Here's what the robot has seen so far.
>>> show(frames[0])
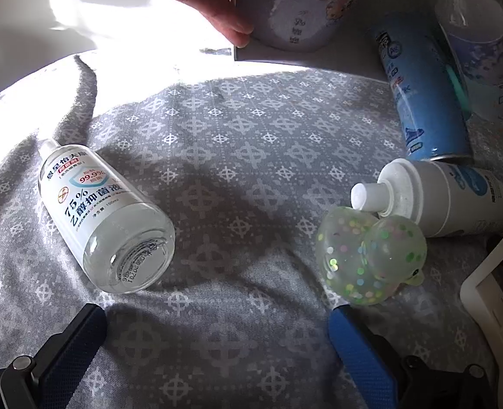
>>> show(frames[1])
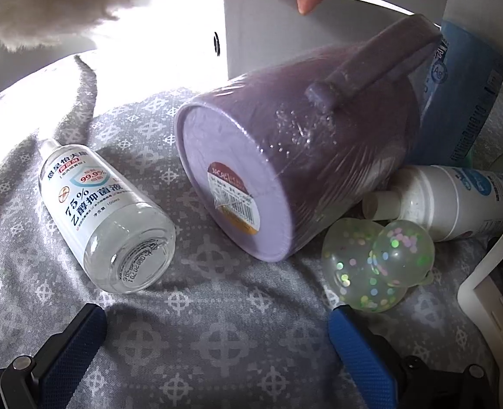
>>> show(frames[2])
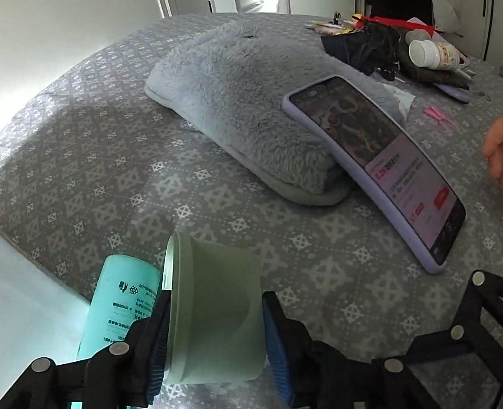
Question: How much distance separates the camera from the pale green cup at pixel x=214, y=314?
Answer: About 10.0 centimetres from the camera.

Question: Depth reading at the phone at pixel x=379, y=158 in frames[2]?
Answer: Close to 17.6 centimetres.

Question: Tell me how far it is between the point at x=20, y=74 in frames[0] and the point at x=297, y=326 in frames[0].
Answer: That's roughly 136.0 centimetres.

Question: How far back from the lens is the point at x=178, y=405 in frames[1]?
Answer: Roughly 8.0 centimetres from the viewpoint.

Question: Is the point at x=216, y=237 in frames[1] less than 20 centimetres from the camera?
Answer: Yes.

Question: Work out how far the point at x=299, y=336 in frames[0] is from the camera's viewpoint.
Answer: Approximately 10.0 centimetres.

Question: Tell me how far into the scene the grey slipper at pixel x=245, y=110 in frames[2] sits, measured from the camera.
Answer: Roughly 20.5 centimetres from the viewpoint.

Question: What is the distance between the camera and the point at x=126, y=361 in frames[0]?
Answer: About 8.4 centimetres.

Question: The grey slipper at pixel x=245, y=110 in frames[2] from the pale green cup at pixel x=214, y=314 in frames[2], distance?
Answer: Roughly 16.0 centimetres in a straight line.

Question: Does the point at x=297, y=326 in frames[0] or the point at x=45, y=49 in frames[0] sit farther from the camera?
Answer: The point at x=45, y=49 in frames[0], I'd say.

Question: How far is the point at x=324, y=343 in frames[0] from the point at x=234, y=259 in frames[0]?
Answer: I'd say 5.6 centimetres.

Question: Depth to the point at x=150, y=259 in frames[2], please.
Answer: Estimated at 16.2 centimetres.

